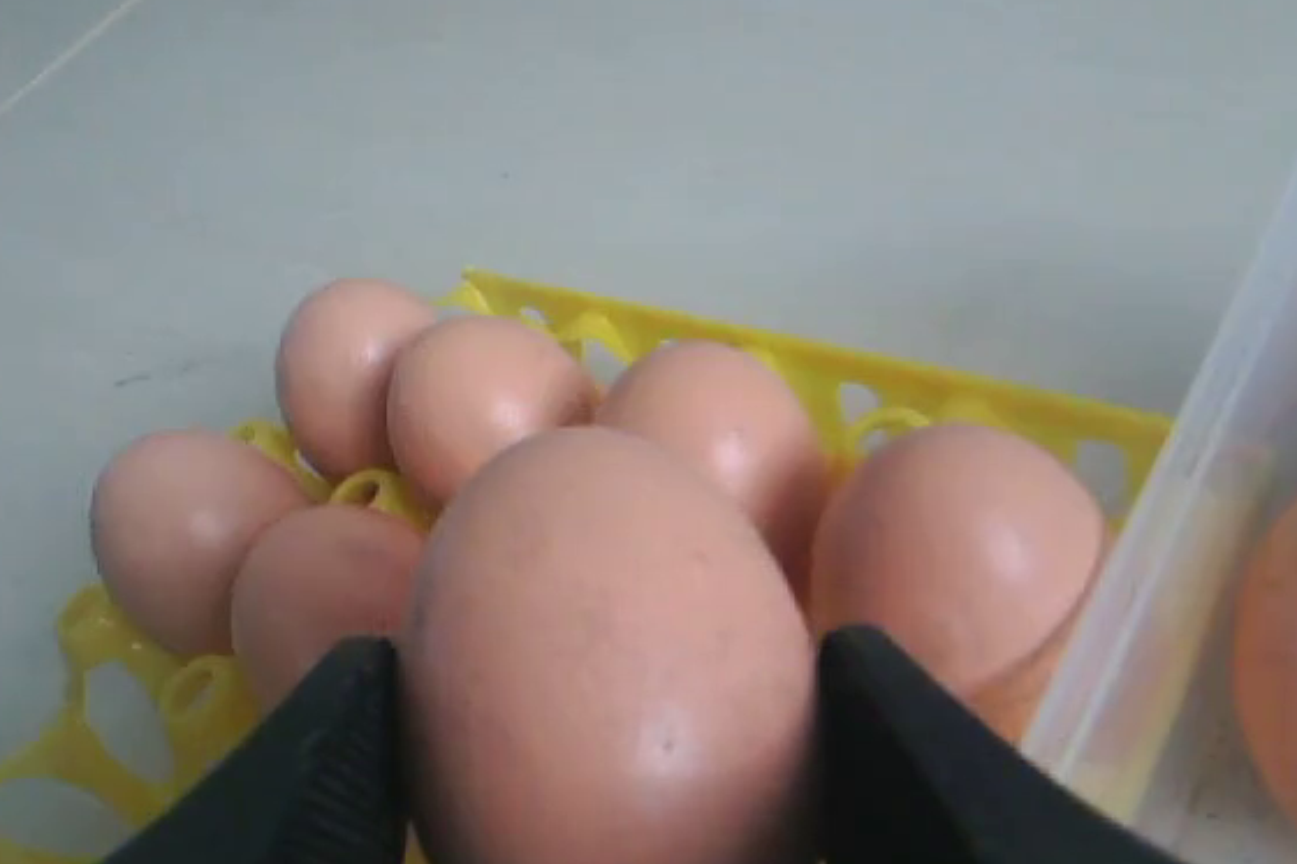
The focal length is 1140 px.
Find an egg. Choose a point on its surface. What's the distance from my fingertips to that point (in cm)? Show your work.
Where the fingertips would meet: pixel (605, 719), depth ≈ 12.0 cm
Egg: pixel (607, 686), depth ≈ 9.6 cm
Ahead = object depth − fingertip depth = 9.6 − 12.0 = -2.4 cm
Right of the fingertips ≈ 0.0 cm
Down from the fingertips ≈ -0.9 cm
Distance = √(ahead² + right² + down²) = √((-2.4)² + 0.0² + (-0.9)²) = 2.6 cm
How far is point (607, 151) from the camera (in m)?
0.382
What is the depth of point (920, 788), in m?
0.087
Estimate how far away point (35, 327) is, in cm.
46.5
